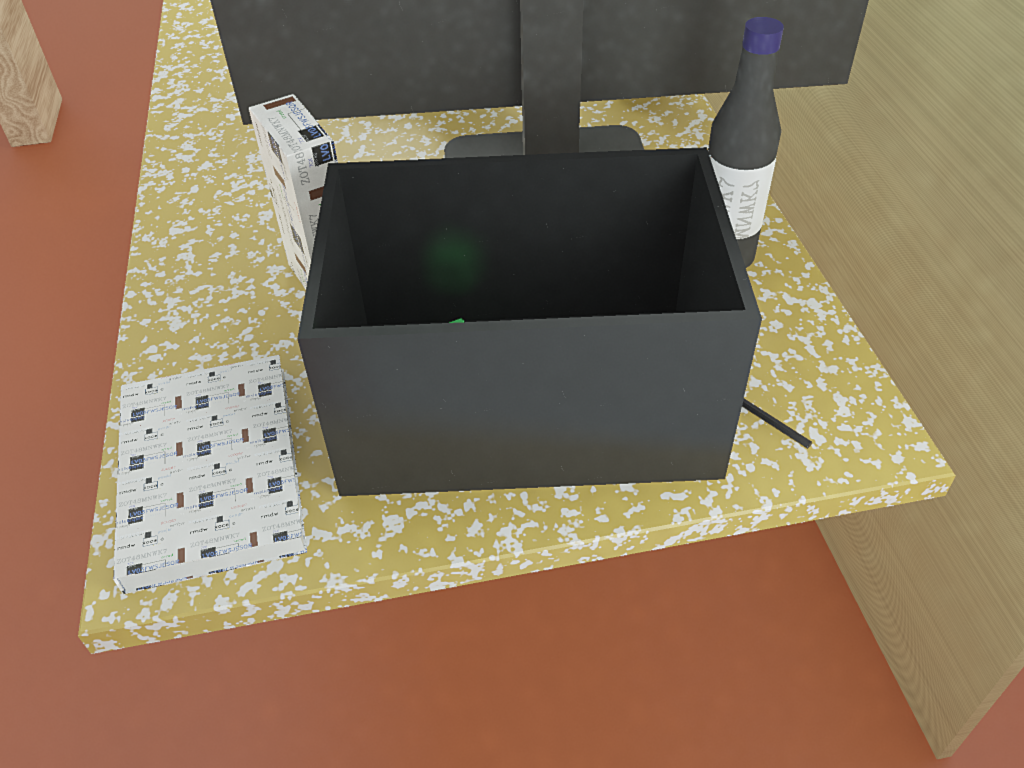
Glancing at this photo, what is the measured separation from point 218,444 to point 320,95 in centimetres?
37.5

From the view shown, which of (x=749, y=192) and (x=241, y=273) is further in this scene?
(x=241, y=273)

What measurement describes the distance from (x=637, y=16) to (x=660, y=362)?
0.416m

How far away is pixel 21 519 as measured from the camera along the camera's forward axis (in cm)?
150.2

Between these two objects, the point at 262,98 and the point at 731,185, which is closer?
the point at 731,185

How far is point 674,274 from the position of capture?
0.823 m

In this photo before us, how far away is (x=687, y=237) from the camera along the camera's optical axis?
78.7cm

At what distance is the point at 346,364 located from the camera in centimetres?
61.9

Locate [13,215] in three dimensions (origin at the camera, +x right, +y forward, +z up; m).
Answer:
(-1.104, 2.068, 0.373)

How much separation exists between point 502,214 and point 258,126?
221 millimetres

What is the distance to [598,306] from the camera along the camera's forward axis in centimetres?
84.7

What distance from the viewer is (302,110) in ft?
2.584

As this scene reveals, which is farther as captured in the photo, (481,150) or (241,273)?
(481,150)

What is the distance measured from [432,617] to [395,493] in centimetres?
68.8

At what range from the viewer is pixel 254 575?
2.224 feet

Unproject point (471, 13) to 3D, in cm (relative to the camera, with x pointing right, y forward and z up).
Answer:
(-3.7, 86.3, 34.3)

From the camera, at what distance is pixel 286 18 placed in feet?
2.795
